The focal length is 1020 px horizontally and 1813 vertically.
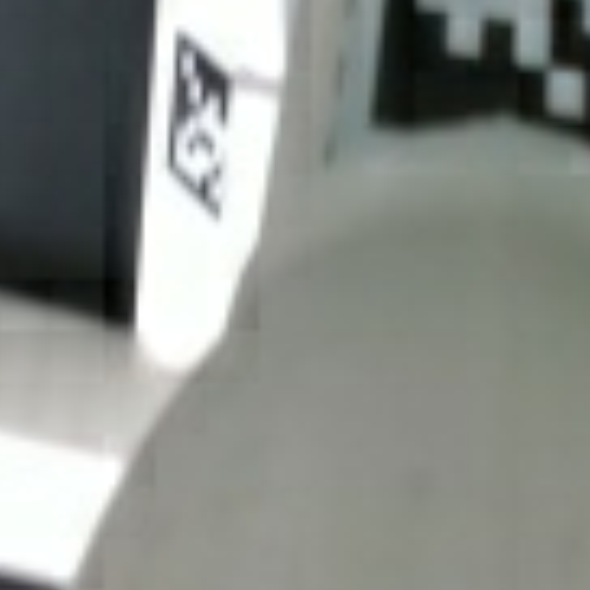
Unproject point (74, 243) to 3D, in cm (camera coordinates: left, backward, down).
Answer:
(5.1, -24.4, -0.7)

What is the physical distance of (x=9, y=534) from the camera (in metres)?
0.241

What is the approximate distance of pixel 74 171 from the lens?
238mm

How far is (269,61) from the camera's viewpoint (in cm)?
21.3

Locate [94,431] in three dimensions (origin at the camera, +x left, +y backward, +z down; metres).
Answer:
(0.045, -0.239, 0.017)

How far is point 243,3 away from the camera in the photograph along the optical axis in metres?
0.211

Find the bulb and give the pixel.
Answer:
(483,359)

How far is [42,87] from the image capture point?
232 mm

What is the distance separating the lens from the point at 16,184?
0.785 ft

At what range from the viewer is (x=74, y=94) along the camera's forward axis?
9.16 inches

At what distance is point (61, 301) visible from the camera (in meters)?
0.249
